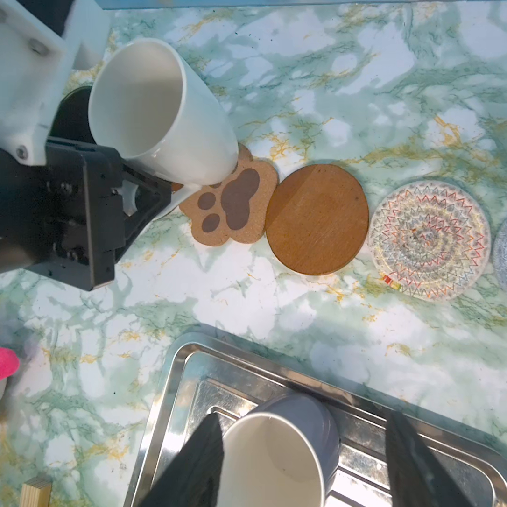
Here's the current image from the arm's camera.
Would a 9 cm advance of the TCP along its approach vector fall short of the white mug at x=185, y=157? Yes.
Sideways adjustment for the metal tray at x=219, y=379? Report lengths in centimeters. left: 8.1
Which way is the white mug at x=185, y=157 from the fingertips, left or right, and how far? Report lengths in centimeters. left: 8.1
What is the depth gap between the gripper fingertips and the metal tray at x=219, y=379, along the approach direction only? Report lengths in centimeters. Number only. 17.8
In the photo, does the paw-print coaster at x=226, y=209 appear to the left of the hand? Yes.
How far away from the fingertips is the brown disc at x=316, y=217? Report lengths in centimeters. Number only. 24.3
Tell me the along-axis distance from the gripper's tips to the paw-print coaster at x=226, y=209. Report lengths in centimeters. Number only. 28.0
